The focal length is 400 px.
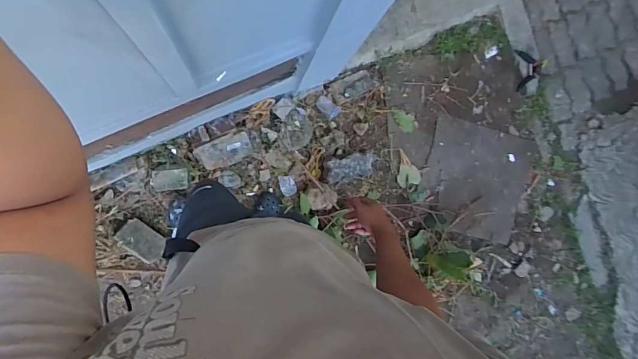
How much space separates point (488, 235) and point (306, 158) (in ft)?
3.270

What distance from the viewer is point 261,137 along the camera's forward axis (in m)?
1.537

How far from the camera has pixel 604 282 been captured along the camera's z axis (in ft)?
6.876

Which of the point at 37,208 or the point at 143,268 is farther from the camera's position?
the point at 143,268

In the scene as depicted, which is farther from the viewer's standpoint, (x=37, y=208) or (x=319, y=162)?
(x=319, y=162)

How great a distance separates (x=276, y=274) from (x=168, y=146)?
118.5 cm

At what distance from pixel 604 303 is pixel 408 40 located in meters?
1.732

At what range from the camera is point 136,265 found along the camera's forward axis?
4.907 ft

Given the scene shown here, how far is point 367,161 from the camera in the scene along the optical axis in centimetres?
166.5

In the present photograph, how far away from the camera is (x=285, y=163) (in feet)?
5.233

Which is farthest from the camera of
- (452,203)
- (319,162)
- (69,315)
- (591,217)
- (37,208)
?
(591,217)

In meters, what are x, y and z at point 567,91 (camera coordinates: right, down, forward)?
(1.222, -0.433, 1.964)

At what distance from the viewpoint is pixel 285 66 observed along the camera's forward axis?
1.253m

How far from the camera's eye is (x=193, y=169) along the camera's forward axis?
4.793 ft

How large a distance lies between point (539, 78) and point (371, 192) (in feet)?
3.193

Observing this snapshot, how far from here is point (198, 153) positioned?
56.91 inches

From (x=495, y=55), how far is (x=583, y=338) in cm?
150.8

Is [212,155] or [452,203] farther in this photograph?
[452,203]

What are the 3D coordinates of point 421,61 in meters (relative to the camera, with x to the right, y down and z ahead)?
(0.448, -0.515, 1.735)

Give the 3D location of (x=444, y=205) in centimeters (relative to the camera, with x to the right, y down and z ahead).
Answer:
(57.8, 12.0, 183.0)

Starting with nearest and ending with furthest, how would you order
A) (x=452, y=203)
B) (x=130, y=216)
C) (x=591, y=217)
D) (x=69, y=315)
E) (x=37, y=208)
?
(x=69, y=315) < (x=37, y=208) < (x=130, y=216) < (x=452, y=203) < (x=591, y=217)

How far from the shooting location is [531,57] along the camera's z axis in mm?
1821

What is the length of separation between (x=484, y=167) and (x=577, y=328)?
1005mm
